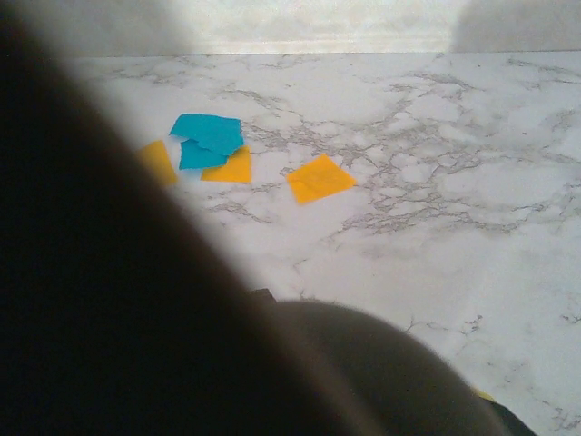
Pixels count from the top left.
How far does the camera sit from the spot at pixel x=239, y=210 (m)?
approximately 0.354 meters
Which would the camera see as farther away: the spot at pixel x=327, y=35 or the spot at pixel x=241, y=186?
the spot at pixel x=327, y=35
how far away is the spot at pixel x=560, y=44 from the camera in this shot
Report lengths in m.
approximately 0.438 meters
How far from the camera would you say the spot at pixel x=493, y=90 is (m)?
approximately 0.416 meters
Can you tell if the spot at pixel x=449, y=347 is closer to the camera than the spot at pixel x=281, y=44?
yes
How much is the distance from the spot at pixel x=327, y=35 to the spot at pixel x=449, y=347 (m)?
approximately 0.382 meters
